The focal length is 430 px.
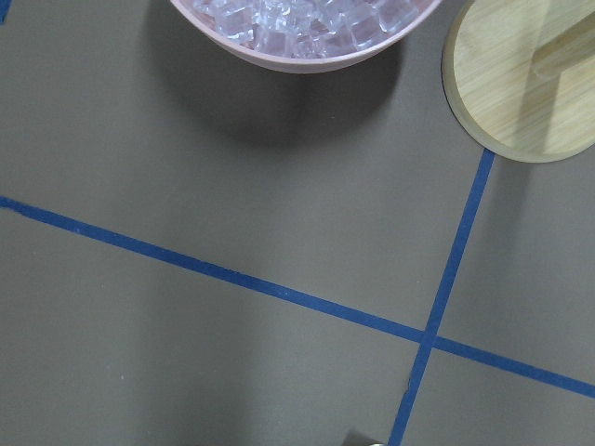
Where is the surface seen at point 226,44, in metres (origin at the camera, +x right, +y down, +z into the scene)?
(-0.043, -0.105, 0.254)

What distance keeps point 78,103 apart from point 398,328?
30.8cm

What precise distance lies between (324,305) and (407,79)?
0.630ft

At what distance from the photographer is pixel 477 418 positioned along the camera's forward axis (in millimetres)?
344

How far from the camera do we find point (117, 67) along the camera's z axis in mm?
337

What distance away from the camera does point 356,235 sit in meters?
0.342

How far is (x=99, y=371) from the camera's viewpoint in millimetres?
336

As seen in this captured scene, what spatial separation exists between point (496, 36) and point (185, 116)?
251mm

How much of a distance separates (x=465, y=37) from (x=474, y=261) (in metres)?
0.176

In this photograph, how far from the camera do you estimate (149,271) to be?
338mm

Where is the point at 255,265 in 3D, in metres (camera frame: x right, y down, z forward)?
(-0.034, 0.035, 0.340)

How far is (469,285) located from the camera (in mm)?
344

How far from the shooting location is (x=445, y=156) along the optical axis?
34.4 centimetres

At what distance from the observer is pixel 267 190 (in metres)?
0.340

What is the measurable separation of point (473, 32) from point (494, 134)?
8.1 cm

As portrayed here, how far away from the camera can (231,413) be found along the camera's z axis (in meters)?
0.339

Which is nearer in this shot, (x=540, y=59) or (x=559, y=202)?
(x=540, y=59)

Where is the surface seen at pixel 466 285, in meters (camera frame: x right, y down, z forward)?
(0.134, 0.051, 0.344)

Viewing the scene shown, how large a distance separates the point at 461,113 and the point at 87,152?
29.5 cm
